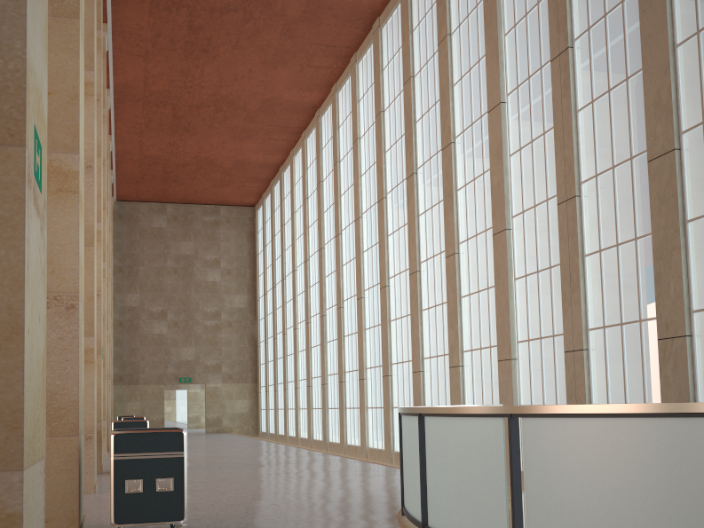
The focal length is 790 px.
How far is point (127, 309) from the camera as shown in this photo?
2254 inches

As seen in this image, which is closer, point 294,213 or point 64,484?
point 64,484

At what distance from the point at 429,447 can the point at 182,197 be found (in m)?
50.3

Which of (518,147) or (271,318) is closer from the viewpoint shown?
(518,147)

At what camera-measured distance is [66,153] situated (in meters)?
11.6

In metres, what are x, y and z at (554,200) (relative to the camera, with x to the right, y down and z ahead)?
(4.89, -1.52, 19.41)

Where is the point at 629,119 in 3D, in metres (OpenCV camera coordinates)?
(5.70, -2.94, 16.70)

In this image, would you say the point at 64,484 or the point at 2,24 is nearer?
the point at 2,24

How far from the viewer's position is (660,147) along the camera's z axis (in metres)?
15.5

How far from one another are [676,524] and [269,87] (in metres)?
35.1

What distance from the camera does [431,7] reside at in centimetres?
2748

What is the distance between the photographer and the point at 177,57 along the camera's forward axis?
35.6 m

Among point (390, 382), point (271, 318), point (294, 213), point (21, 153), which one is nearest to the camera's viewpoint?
point (21, 153)

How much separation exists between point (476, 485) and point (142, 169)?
4596 cm

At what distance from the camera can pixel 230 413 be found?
190ft

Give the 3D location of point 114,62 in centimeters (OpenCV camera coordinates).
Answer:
(-1059, -894, 3585)

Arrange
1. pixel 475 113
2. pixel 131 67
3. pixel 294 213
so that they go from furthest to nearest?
pixel 294 213 → pixel 131 67 → pixel 475 113

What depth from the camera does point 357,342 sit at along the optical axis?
3476 centimetres

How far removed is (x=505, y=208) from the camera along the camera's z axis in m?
21.5

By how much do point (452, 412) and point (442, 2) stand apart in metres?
19.9

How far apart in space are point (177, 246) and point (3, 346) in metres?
55.4

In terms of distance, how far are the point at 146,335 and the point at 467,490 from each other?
2016 inches

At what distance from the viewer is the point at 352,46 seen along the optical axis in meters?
35.2
